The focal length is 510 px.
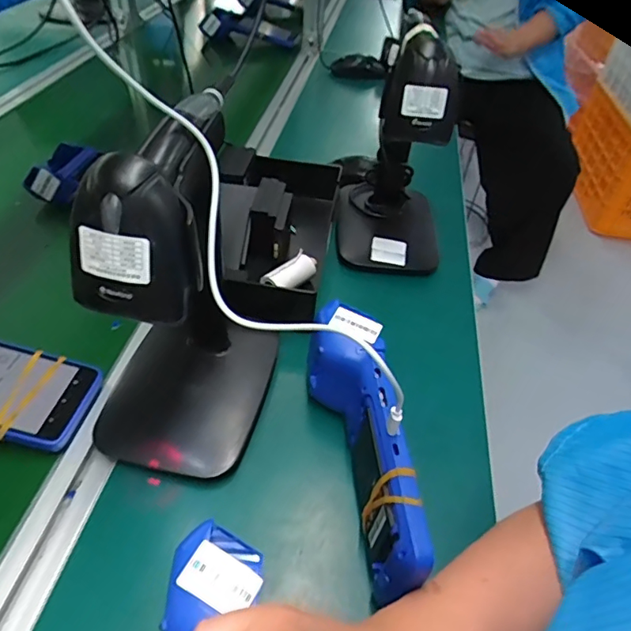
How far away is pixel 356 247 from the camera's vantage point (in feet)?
2.047

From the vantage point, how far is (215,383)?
17.16 inches

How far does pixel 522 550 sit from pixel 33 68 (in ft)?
4.511

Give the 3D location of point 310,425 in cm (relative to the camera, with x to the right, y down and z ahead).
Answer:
(-0.4, 9.3, 43.4)

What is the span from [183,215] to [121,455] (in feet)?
0.697

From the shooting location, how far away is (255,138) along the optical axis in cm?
100.0

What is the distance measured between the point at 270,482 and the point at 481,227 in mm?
2023

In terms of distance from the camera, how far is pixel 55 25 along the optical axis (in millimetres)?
1119

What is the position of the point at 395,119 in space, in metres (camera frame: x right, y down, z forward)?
(0.077, -0.188, 0.489)

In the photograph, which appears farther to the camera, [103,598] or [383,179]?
[383,179]

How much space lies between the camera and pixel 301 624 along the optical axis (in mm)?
242

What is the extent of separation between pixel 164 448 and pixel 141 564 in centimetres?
8.1

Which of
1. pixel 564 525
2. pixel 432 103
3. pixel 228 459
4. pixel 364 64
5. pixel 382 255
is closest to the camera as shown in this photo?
pixel 564 525

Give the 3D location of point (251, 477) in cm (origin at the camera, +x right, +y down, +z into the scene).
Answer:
(-5.1, 12.8, 40.7)

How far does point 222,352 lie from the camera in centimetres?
45.8

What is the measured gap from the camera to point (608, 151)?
7.579 feet

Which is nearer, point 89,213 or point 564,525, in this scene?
point 89,213

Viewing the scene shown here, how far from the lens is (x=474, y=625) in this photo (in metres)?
0.270

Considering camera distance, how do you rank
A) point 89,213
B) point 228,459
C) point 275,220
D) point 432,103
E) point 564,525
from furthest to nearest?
1. point 275,220
2. point 432,103
3. point 228,459
4. point 564,525
5. point 89,213

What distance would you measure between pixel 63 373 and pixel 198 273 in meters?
0.219

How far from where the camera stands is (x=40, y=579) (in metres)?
0.345

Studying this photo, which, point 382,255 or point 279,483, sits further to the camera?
point 382,255

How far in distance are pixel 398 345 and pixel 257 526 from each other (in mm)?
254
